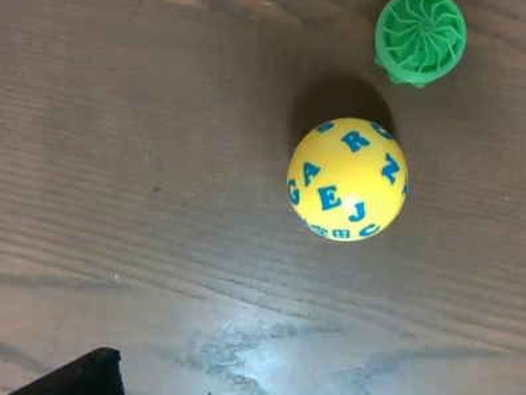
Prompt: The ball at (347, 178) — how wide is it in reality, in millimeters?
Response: It's about 60 millimeters across.

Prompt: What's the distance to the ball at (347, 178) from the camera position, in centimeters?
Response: Its depth is about 20.8 centimeters.

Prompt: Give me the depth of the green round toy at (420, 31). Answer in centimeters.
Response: Roughly 24.1 centimeters from the viewpoint.

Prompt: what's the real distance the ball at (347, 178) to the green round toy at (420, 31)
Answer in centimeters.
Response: Estimated: 10.2 centimeters.

